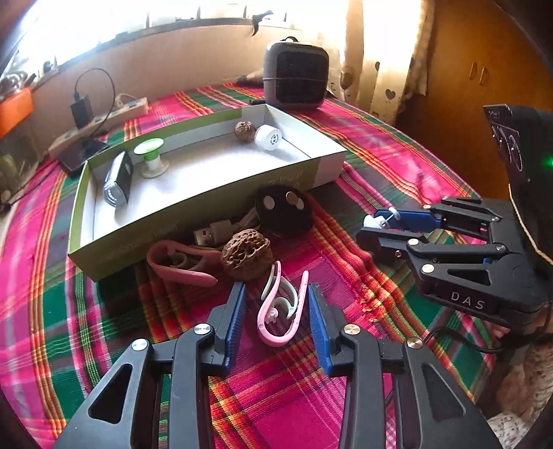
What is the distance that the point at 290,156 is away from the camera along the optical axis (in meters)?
0.227

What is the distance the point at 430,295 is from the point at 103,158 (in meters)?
0.310

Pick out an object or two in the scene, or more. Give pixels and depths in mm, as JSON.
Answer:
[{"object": "pink clip", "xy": [282, 311], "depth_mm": 120}]

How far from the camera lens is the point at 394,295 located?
0.132 m

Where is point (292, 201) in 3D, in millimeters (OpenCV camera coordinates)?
(11, -23, 148)

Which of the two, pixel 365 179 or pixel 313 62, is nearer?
pixel 365 179

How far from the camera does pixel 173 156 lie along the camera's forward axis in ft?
0.703

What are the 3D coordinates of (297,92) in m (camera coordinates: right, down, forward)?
(0.036, -0.247, 0.308)

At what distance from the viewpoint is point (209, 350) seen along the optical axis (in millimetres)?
69

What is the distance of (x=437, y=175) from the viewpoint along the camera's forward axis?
0.860 ft

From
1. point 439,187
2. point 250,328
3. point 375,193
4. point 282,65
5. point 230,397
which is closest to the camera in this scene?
point 230,397

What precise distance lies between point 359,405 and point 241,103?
44.6cm

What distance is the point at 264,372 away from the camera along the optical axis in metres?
0.099

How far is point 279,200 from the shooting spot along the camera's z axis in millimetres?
153

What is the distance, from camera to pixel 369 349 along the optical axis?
6.3cm

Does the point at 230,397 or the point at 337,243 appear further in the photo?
the point at 337,243

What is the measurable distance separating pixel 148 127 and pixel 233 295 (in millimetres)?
332

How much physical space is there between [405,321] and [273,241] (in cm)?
11.3
